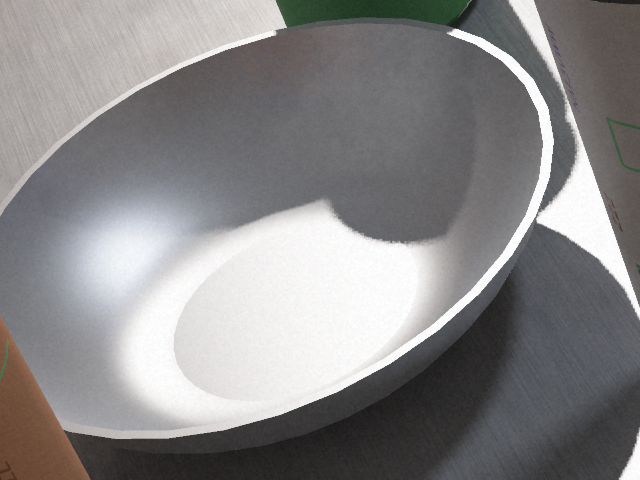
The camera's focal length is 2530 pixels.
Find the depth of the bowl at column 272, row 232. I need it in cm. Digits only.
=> 78.9
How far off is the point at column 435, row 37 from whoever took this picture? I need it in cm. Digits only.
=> 77.3
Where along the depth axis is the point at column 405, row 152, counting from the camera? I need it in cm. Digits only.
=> 78.2
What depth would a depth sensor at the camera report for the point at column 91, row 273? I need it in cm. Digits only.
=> 78.2
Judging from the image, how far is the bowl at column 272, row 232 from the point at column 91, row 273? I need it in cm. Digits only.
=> 5.8
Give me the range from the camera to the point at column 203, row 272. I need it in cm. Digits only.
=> 78.5
